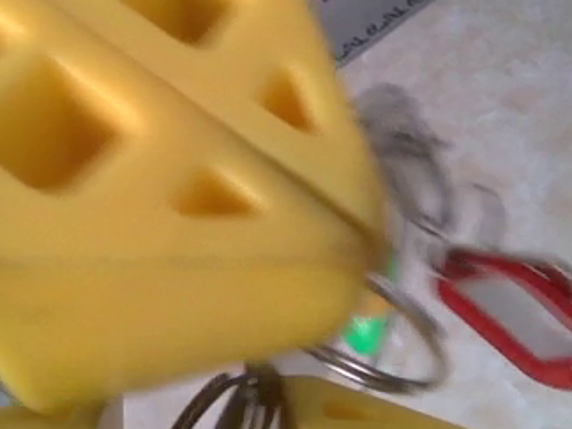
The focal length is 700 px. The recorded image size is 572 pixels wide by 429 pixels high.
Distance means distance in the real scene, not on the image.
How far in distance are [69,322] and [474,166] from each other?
58.5 cm

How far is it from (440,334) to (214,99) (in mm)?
451

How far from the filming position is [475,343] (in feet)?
1.713

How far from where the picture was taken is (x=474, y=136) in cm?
63.2

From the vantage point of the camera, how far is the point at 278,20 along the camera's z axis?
0.065m

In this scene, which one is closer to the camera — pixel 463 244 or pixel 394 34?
pixel 463 244

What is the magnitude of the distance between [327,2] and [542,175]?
32.8 cm

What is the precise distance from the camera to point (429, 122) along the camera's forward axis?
2.171ft

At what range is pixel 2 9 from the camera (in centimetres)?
5.7

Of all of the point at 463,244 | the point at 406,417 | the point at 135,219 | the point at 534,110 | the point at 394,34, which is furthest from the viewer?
the point at 394,34

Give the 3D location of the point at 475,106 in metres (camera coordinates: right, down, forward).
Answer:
(0.171, -0.099, 0.651)

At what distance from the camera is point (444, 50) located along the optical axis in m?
0.711

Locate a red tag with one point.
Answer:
(539, 323)

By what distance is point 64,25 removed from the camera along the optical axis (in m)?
0.058

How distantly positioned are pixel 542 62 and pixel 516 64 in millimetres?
22

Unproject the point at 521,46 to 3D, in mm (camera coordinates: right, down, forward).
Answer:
(220, -159, 673)

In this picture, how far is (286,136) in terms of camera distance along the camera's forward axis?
6.1cm

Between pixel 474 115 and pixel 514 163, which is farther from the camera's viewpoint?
pixel 474 115
